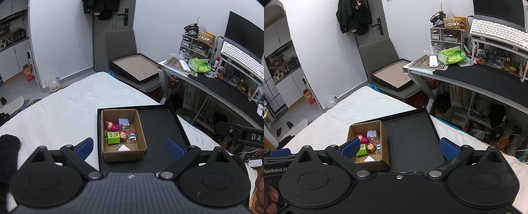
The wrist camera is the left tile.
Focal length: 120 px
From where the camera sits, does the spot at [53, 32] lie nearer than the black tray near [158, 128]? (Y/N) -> N.
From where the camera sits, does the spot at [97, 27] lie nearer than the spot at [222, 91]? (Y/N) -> N.
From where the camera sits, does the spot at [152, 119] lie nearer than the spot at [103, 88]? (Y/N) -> Y.
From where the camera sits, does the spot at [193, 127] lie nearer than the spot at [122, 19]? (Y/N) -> Y.
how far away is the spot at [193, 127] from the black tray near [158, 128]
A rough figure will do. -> Approx. 19 cm.
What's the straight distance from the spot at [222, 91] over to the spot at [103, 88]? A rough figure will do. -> Approx. 69 cm.
